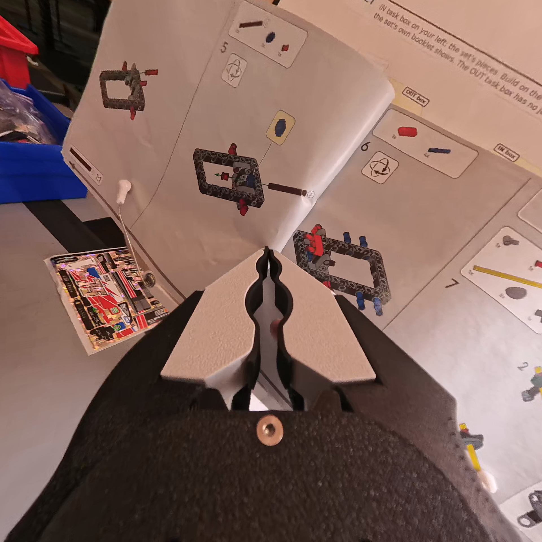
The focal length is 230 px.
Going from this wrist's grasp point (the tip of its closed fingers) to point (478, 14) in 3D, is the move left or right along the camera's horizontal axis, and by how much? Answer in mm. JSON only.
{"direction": "right", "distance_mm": 113}

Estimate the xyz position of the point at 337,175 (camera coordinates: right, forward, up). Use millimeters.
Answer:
(42, 144, 60)

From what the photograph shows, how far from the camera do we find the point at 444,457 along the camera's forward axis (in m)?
0.049

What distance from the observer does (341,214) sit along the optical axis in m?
0.143

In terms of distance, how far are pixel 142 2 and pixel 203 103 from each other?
0.096 metres

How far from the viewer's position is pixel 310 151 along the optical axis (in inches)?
5.24

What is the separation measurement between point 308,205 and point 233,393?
0.367 ft

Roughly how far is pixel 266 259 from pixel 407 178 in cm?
9.3

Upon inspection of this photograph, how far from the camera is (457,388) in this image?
13.3 centimetres

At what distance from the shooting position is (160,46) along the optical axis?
0.166m

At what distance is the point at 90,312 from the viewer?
0.300m

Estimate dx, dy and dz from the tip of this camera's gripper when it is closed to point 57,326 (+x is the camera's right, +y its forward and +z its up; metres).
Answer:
(-0.256, 0.120, -0.081)

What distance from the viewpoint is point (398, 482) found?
0.043m

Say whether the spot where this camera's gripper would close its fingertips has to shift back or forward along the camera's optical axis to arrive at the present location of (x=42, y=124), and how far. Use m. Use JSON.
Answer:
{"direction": "forward", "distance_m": 0.214}

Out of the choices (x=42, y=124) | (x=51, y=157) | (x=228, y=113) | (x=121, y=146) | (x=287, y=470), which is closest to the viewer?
(x=287, y=470)

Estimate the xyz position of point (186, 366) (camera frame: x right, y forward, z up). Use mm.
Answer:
(-25, 67, -28)

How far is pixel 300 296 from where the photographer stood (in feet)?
0.308

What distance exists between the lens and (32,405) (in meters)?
0.220

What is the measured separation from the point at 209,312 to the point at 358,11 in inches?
7.77

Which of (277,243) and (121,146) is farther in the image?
(121,146)

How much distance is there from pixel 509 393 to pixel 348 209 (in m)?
0.140

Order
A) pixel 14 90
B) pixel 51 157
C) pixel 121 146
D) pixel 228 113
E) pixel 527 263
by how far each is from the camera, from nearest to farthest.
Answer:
pixel 527 263
pixel 228 113
pixel 121 146
pixel 51 157
pixel 14 90

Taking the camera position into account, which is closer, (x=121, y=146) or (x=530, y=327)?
(x=530, y=327)

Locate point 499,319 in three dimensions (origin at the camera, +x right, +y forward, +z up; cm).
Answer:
(12.3, 12.2, -2.6)

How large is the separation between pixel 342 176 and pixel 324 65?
57mm

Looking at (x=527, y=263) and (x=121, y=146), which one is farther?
(x=121, y=146)

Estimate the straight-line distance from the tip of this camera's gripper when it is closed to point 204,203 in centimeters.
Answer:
6.2
